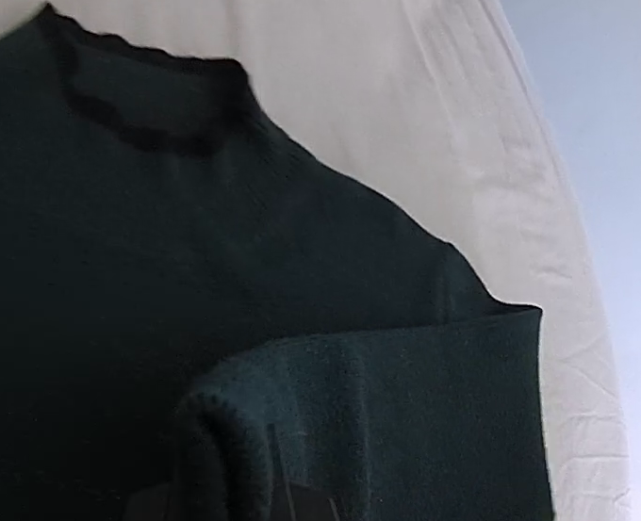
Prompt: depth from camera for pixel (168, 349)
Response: Pixel (168, 349) sits about 16.7 cm away.

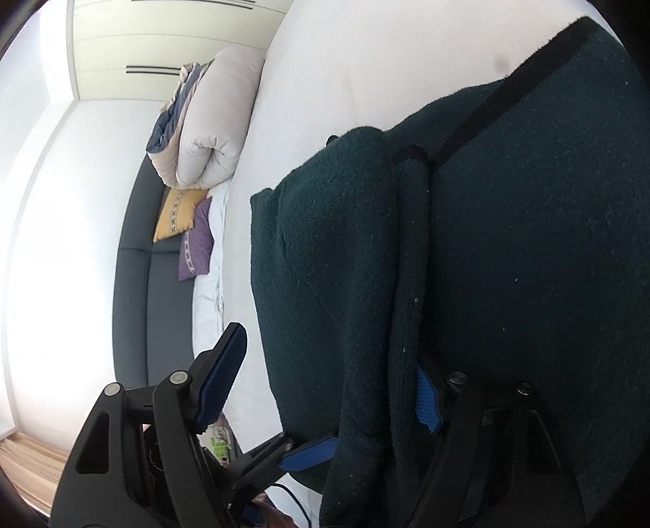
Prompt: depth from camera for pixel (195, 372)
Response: Pixel (195, 372) sits about 8.1 cm away.

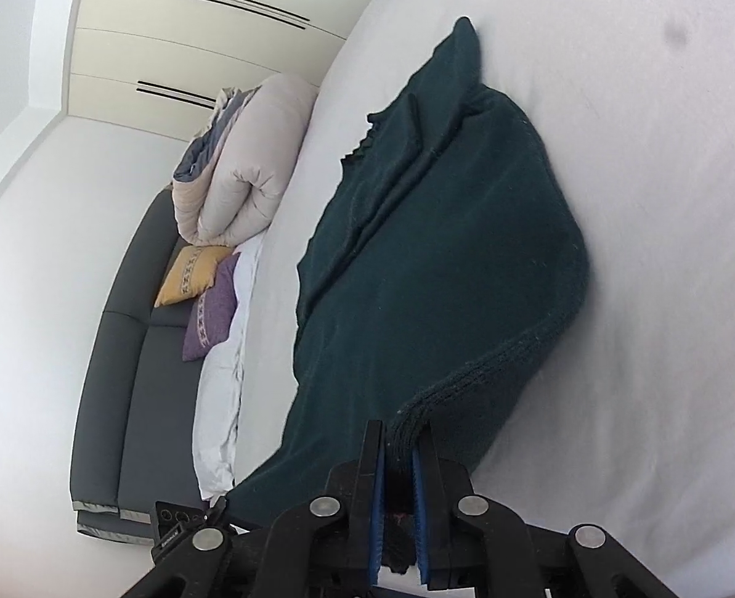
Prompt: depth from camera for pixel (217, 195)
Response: Pixel (217, 195) sits about 144.2 cm away.

